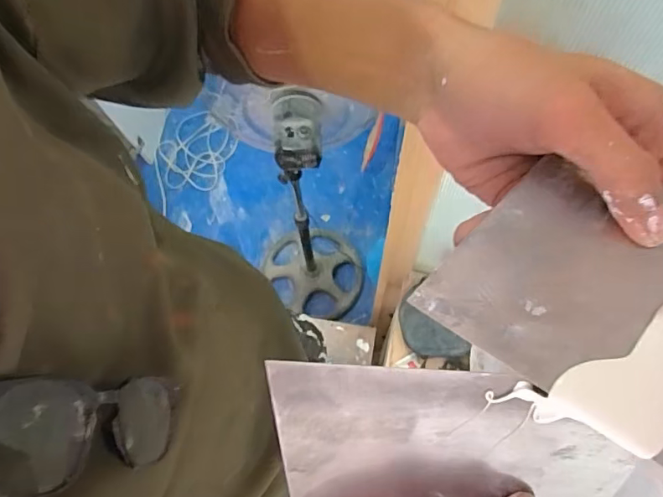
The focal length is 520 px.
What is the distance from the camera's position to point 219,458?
36.5 cm

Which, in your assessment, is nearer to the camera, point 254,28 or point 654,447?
point 654,447

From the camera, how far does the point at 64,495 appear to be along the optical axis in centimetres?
21.6

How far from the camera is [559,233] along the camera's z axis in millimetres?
186

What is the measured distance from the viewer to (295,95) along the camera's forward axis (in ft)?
4.02

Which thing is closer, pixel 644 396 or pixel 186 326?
pixel 644 396

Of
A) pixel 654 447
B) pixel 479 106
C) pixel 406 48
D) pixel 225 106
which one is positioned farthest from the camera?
pixel 225 106

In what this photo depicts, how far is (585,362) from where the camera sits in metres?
0.17

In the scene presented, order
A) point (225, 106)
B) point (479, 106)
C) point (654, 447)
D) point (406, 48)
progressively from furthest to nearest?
point (225, 106) > point (406, 48) > point (479, 106) > point (654, 447)

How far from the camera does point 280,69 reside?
0.34 metres

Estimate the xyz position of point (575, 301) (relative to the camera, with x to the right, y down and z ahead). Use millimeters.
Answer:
(85, 18, 174)

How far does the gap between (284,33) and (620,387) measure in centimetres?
26.1

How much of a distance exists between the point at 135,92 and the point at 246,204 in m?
2.25

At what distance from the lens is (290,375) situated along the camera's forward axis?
0.16 metres

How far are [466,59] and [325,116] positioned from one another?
1138 mm

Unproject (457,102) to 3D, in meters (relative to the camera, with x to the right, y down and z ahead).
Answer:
(0.050, -0.057, 0.206)

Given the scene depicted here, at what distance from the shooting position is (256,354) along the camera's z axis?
436mm

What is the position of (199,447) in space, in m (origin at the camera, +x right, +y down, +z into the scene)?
(-0.091, 0.140, 0.357)

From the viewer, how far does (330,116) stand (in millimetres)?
1314

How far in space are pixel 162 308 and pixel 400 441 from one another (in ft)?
0.59

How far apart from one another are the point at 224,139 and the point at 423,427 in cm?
248.9

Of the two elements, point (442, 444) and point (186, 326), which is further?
point (186, 326)

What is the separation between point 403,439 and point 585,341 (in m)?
0.07
